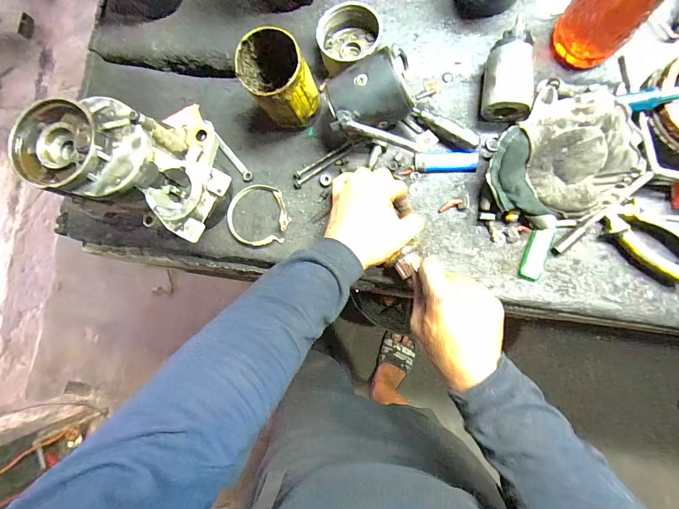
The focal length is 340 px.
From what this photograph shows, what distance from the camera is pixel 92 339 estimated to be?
46.95 inches

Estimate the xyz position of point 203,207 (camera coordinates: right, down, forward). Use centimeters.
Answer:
(-12.0, -4.1, 29.7)

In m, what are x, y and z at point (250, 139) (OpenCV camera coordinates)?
(-0.129, -0.166, 0.488)

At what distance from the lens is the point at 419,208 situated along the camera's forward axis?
447mm

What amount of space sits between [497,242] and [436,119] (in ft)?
0.57

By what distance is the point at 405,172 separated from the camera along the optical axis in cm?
44.6

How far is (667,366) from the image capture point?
0.99 meters

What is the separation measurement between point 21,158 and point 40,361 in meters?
1.29

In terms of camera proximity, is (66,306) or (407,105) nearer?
(407,105)

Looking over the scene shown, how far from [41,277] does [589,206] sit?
194.2cm

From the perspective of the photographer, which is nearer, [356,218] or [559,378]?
[356,218]

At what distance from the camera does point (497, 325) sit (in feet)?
1.12

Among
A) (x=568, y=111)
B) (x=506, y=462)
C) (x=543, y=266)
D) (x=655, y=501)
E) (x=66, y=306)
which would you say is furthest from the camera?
(x=66, y=306)

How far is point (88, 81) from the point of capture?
0.49 metres

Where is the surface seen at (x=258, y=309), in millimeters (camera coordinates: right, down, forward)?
(-75, 51, 313)

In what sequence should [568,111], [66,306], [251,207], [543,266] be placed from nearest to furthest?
[568,111], [543,266], [251,207], [66,306]

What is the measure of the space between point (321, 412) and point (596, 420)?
979 mm

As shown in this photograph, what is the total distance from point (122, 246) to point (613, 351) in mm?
1312

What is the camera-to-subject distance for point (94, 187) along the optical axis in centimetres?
29.3

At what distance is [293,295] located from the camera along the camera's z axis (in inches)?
12.68

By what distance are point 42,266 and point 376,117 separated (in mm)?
1752

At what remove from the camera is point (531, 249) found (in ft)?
1.37

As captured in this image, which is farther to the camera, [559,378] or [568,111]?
[559,378]
